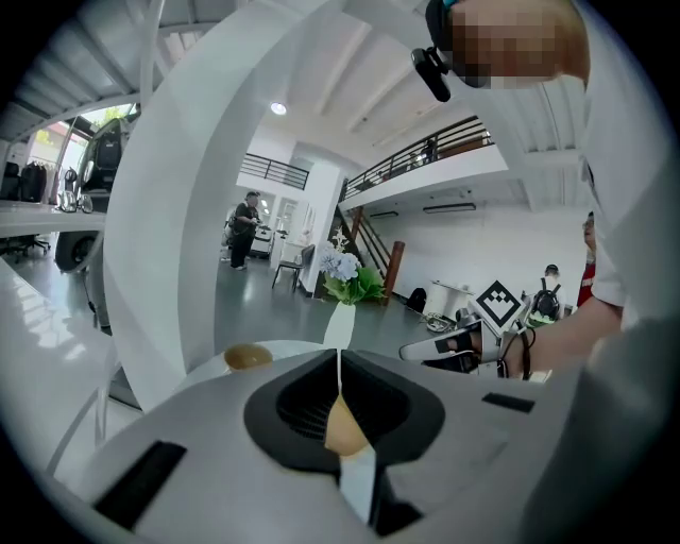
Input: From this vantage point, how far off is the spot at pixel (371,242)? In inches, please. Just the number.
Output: 141.8
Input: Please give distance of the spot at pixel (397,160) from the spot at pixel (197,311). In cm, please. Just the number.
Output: 438.3
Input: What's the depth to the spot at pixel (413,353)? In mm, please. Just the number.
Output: 217
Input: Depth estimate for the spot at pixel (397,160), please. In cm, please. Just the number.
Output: 324.3
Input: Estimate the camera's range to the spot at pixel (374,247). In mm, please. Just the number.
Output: 3511
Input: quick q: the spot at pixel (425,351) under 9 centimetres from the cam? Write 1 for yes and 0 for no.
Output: 0
